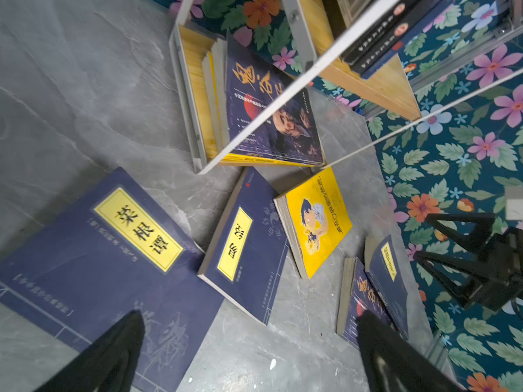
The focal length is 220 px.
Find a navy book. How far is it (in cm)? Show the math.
Position in the image: (113, 260)
Edge pixels: (46, 226), (208, 328)
Span in the image = √((208 − 46)² + (328 − 226)²) = 191 px
True span ≈ 18.2 cm
Distance = focal length × true span ÷ span in the image = 220 × 18.2 ÷ 191 = 21.0 cm
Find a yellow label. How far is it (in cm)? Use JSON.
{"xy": [119, 210], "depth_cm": 22.0}
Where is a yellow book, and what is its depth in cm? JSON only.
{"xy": [311, 207], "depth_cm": 41.4}
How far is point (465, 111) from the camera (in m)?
0.65
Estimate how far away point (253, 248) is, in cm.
31.7
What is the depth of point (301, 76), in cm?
15.5
